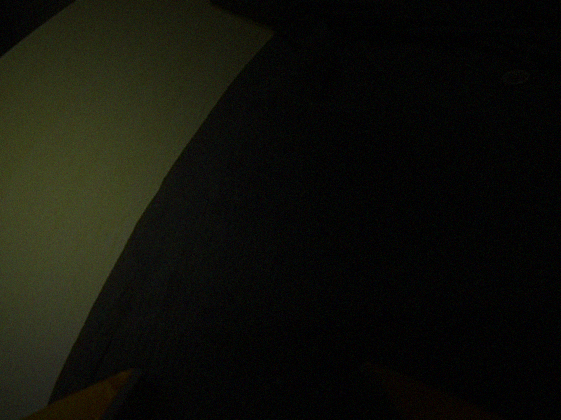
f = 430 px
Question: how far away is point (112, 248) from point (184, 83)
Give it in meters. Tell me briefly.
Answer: The distance of point (184, 83) from point (112, 248) is about 0.151 m.

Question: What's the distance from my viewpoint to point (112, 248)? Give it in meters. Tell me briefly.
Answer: The camera's distance to point (112, 248) comes out to 0.175 m.

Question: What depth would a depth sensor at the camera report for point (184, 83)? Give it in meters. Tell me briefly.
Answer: The camera is separated from point (184, 83) by 0.268 m.

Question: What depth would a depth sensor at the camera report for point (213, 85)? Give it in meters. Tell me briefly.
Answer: The picture puts point (213, 85) at a depth of 0.263 m.

